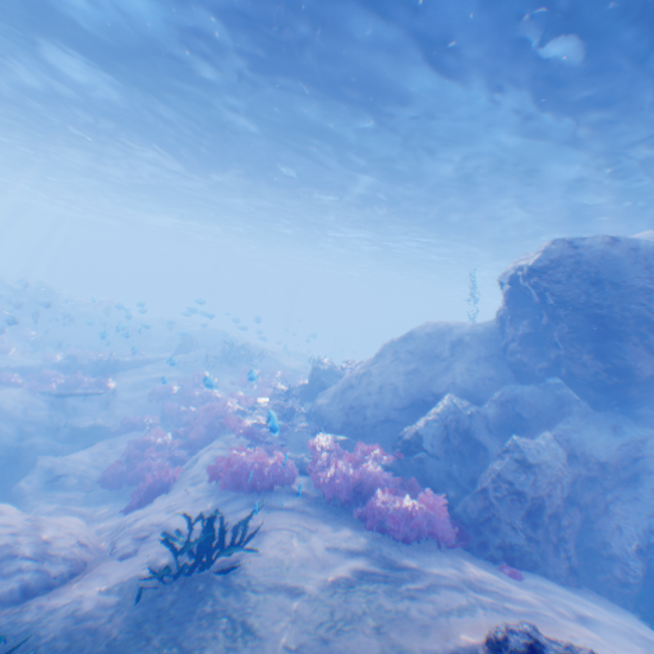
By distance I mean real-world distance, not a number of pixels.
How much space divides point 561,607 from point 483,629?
1990 millimetres

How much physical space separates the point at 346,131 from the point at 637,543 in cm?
1476

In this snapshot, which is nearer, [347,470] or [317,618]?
[317,618]

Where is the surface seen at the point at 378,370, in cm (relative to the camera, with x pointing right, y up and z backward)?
(164, -131, -1451)

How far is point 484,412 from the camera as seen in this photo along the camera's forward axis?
38.0 feet

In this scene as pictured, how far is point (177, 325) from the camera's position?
3688 centimetres

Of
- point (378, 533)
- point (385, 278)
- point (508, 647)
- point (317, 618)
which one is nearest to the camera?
point (508, 647)

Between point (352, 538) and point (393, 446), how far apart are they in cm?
364

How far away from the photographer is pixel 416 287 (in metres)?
68.4

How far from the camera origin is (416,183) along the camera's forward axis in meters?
20.8

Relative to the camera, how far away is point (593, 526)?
402 inches

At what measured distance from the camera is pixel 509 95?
473 inches

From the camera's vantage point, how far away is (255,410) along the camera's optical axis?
17201mm

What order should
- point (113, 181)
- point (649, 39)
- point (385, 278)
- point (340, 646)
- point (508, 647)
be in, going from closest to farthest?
point (508, 647)
point (340, 646)
point (649, 39)
point (113, 181)
point (385, 278)

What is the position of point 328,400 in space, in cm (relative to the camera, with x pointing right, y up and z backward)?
(4, -242, -1544)

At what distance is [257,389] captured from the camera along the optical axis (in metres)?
22.9

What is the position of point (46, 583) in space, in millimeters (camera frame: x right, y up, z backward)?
(-4407, -3976, -7402)

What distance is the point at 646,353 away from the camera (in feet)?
31.8

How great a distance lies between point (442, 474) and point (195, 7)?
509 inches

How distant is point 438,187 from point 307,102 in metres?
8.65

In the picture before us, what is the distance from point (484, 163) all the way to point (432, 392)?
9.70 m

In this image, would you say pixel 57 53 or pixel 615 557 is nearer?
pixel 615 557

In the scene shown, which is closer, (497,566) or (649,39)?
(497,566)
